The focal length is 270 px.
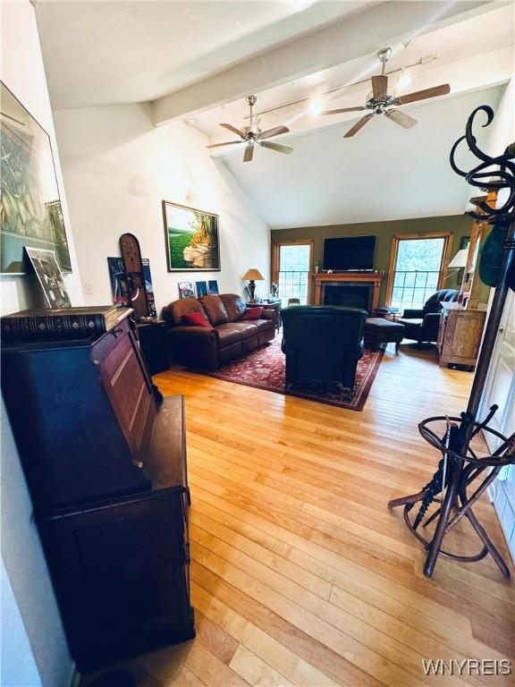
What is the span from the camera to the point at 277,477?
1.84m

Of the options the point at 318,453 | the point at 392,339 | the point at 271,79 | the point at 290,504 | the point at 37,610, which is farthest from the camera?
the point at 392,339

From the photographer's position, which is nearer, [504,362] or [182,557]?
[182,557]

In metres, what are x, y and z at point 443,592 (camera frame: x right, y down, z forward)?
(0.83, 1.11, 1.19)

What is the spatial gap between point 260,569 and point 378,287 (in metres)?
6.10

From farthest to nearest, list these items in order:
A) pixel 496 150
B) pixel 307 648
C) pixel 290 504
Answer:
pixel 496 150 → pixel 290 504 → pixel 307 648

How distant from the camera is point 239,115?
3977mm

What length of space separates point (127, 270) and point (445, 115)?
4954mm

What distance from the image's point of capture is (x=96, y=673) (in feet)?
3.18

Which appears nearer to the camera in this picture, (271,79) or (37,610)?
(37,610)

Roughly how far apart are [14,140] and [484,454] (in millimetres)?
3277

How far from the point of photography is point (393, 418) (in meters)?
2.54

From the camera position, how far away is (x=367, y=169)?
15.8 feet

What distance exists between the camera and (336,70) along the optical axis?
120 inches

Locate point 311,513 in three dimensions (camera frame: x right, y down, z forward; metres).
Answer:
(0.32, 1.00, 1.57)

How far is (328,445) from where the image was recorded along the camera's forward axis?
2.18 meters

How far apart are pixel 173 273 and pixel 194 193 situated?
1.42 meters

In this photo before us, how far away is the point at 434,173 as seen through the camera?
4652 mm

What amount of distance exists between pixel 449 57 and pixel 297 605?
5.29 metres

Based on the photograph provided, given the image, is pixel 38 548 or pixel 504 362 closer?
pixel 38 548

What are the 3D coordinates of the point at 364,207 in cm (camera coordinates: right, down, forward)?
(229, -292, 569)

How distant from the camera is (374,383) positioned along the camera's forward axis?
10.8 feet

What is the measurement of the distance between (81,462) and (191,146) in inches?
199
